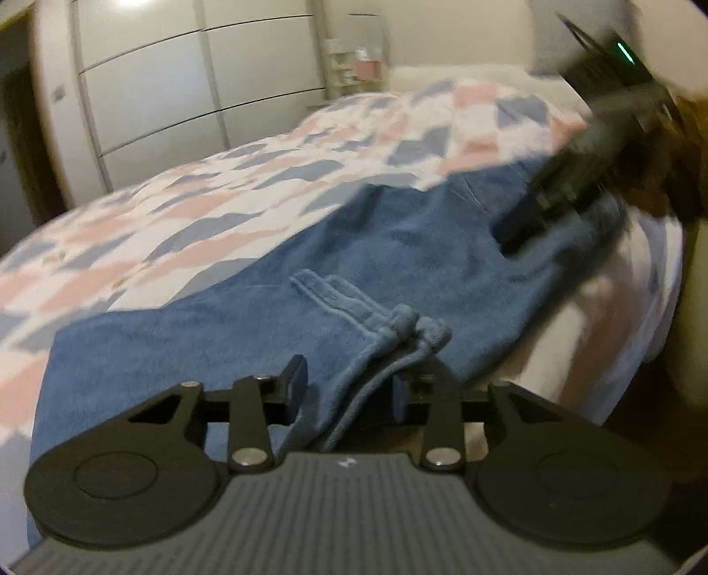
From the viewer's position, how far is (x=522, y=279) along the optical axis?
0.735ft

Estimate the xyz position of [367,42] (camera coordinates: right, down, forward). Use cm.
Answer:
(9.4, -152.5, 161.2)

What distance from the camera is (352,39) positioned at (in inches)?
66.94

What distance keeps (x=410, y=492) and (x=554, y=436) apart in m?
0.037

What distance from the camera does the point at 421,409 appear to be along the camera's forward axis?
0.294 ft

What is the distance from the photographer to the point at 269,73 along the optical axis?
1.930 meters

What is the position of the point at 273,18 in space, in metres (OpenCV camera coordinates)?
(-0.583, -1.966, 1.721)

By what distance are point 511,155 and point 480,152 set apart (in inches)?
2.47

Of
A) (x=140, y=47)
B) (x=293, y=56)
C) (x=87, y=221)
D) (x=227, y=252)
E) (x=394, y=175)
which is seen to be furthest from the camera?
(x=293, y=56)

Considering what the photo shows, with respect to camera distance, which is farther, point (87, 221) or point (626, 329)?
point (87, 221)

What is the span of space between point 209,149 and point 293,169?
170.4cm

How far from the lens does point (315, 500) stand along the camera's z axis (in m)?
0.048

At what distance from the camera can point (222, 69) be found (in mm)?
1745

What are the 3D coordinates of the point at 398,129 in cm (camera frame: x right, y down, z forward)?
(10.7, -37.1, 69.7)

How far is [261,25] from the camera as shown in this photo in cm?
170.9

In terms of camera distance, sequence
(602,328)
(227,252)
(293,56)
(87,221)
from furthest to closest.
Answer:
(293,56)
(87,221)
(227,252)
(602,328)

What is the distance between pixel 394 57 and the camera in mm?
1551

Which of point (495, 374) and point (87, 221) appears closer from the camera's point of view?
point (495, 374)

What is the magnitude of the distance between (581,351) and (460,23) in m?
1.580

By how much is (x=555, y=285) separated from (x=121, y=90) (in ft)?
7.918

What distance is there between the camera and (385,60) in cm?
164.7

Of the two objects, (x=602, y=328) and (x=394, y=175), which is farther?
(x=394, y=175)

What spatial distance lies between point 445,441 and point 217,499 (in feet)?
0.161
